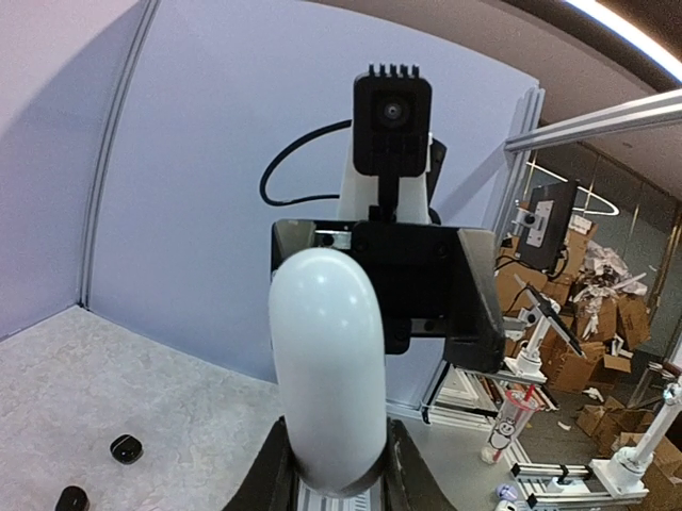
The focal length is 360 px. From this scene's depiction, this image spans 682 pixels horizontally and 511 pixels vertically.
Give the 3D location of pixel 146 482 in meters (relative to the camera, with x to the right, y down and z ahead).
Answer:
(-0.298, 0.362, 0.430)

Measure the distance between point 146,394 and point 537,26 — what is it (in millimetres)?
3052

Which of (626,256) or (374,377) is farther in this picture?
(626,256)

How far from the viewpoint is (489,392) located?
43.78 inches

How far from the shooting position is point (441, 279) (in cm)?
17.9

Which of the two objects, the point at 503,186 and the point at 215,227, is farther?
the point at 215,227

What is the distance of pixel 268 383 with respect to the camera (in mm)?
839

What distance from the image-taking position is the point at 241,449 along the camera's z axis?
1.921 ft

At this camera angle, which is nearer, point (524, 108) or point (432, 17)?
point (524, 108)

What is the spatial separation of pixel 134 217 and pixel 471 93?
2.982 feet

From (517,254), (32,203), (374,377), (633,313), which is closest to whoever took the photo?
(374,377)

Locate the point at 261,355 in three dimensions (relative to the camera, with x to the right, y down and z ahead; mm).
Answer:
(-197, 271, 895)

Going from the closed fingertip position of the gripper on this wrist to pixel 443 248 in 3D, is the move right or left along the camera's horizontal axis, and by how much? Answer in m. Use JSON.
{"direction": "right", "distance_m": 0.052}

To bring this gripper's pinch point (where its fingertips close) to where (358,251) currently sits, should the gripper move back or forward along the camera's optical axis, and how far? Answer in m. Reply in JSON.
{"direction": "forward", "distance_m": 0.082}

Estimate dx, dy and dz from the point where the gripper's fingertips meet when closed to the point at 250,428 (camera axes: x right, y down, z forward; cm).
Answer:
(-17.6, 30.6, 56.3)

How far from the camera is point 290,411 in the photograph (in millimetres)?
74

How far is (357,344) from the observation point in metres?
0.069

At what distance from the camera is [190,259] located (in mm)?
867

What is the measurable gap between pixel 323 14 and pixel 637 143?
13.075ft

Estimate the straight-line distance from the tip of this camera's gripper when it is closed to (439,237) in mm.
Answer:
110

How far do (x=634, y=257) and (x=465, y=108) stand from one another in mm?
4413

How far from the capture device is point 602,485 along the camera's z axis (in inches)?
24.95

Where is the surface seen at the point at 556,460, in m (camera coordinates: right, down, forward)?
(1.543, 1.487, 1.946)

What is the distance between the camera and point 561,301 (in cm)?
345.4

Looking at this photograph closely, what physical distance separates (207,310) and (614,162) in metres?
4.644

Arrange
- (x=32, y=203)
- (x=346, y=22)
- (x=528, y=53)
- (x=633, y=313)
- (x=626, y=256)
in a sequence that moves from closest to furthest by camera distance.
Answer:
1. (x=32, y=203)
2. (x=346, y=22)
3. (x=528, y=53)
4. (x=633, y=313)
5. (x=626, y=256)

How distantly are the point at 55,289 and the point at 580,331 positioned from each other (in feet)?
14.643
